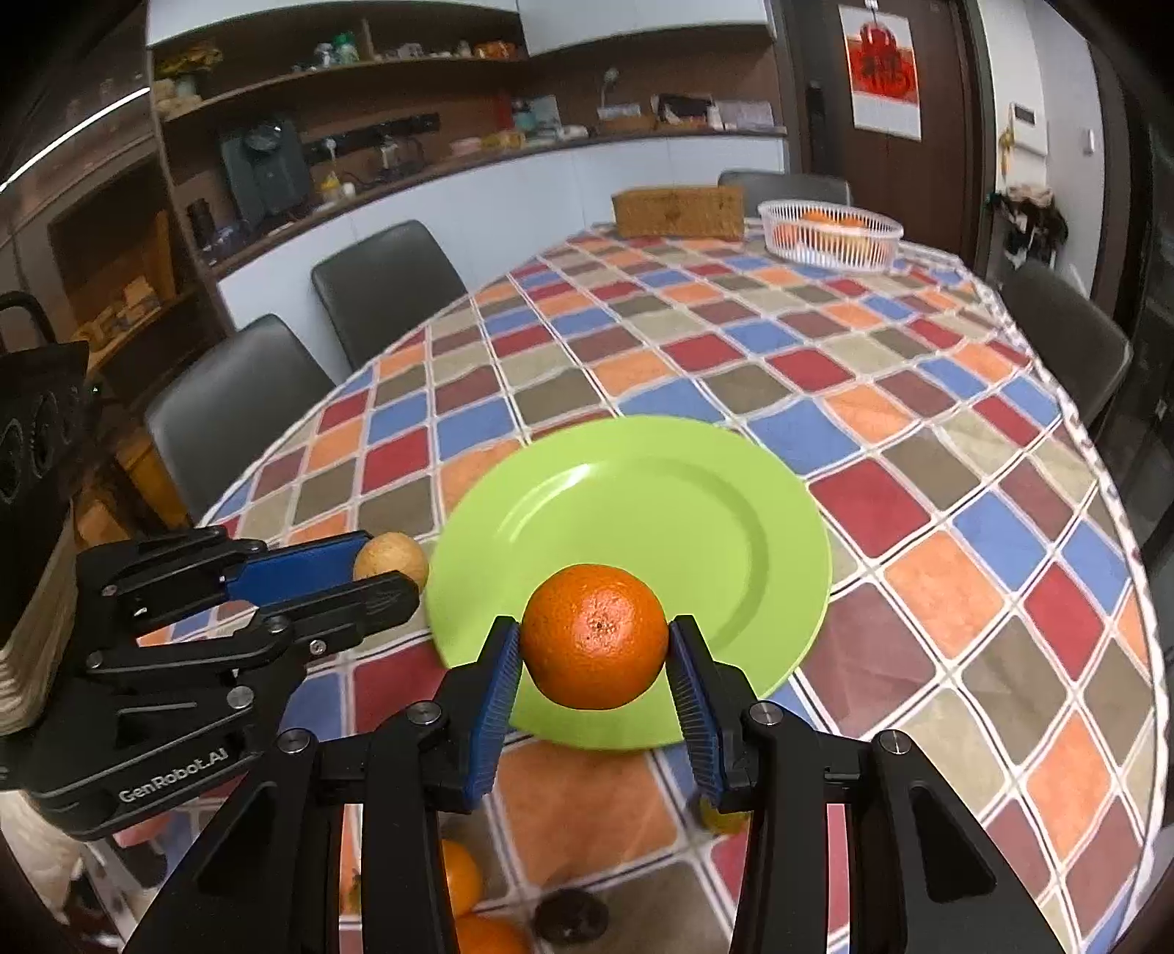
Side to side, the width of the big orange near (593, 624) is about 3.7 centimeters.
Relative to the camera, the green plate near (674, 501) sits at a depth of 27.1 centimeters.
The distance between the lens and the big orange near (593, 624) is 10.6 centimeters.
